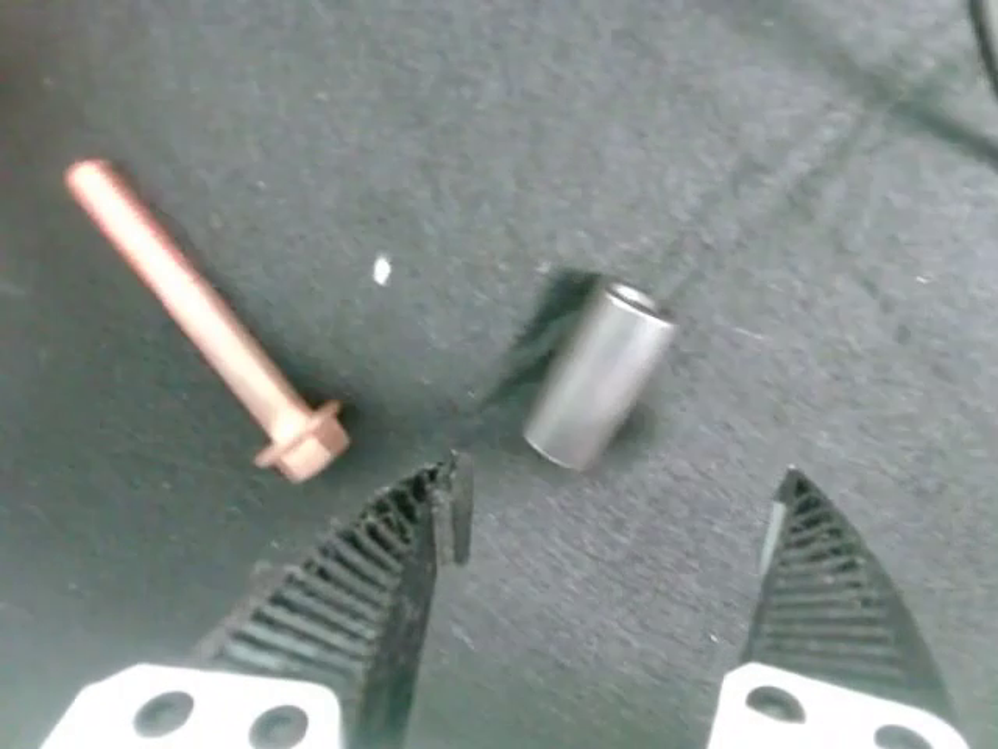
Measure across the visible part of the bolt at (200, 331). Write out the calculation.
True size ≈ 8.3 cm
Edges: (75, 201), (329, 465)
Size in pixels = √((329 - 75)² + (465 - 201)²) = 366 px
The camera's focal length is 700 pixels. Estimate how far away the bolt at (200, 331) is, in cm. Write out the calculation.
Depth = focal length × true size / size in pixels = 700 × 8.3 / 366 = 15.9 cm
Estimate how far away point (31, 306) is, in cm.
17.3
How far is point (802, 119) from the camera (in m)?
0.131
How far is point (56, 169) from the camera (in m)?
0.158
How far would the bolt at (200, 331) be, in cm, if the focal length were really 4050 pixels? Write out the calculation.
Depth = focal length × true size / size in pixels = 4050 × 8.3 / 366 = 91.8 cm
